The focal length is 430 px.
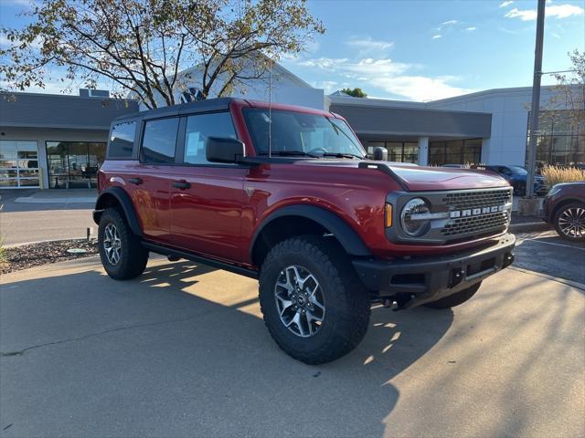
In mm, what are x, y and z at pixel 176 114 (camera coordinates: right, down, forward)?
(-1252, -1133, 4676)

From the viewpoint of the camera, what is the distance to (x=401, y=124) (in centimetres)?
2853

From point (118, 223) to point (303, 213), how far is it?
3.19m

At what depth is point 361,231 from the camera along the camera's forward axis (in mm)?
2977

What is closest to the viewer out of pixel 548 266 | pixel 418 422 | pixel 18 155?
pixel 418 422

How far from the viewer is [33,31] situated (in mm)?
6969

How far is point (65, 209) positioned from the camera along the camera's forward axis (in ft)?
51.4

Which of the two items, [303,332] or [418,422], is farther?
[303,332]

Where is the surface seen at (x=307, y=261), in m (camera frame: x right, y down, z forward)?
(0.11, 0.31, 3.18)

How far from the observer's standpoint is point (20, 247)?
310 inches

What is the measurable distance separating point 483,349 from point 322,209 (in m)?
1.85

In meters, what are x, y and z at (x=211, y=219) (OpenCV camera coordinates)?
(-0.77, 0.00, 4.09)

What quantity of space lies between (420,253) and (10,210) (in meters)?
16.7

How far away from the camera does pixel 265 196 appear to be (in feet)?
11.6

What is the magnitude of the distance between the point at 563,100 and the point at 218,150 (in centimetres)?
2195

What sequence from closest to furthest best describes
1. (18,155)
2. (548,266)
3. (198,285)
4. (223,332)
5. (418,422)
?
(418,422)
(223,332)
(198,285)
(548,266)
(18,155)

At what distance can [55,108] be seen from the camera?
2227 centimetres

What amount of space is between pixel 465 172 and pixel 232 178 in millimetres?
2000

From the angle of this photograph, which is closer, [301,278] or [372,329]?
[301,278]

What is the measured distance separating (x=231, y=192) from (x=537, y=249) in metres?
6.34

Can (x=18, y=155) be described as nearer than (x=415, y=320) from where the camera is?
No

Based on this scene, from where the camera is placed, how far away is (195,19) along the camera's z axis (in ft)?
23.7

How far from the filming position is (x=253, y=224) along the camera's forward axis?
3.66 metres
